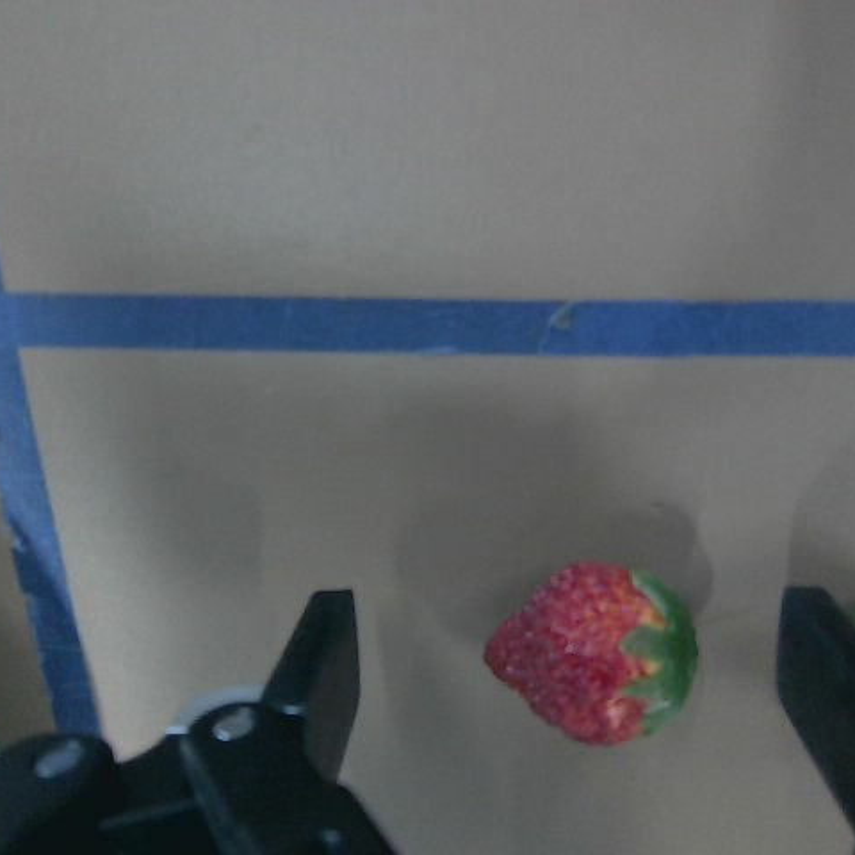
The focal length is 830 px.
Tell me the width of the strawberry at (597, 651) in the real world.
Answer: 0.030 m.
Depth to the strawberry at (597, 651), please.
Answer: 0.136 m.
